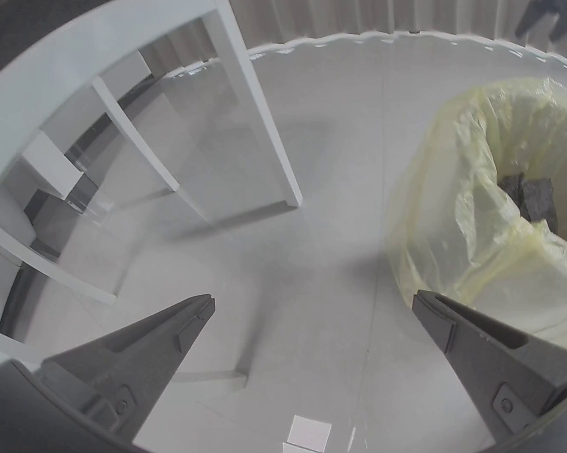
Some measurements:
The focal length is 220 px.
Subtracting the depth of the spot at pixel (322,174) from that of the spot at pixel (268,89) gives 0.318 meters.
Out of the spot at pixel (327,358) and the spot at pixel (310,191), closest to the camera is the spot at pixel (327,358).
Along the optical axis, the spot at pixel (217,334) is offset behind the spot at pixel (189,13) by 0.254 meters.
Taking depth into account, the spot at pixel (327,358) and the spot at pixel (217,334) are 0.194 meters apart.
The 3D distance between the spot at pixel (189,13) and the spot at pixel (268,89) comes to 0.802 meters.
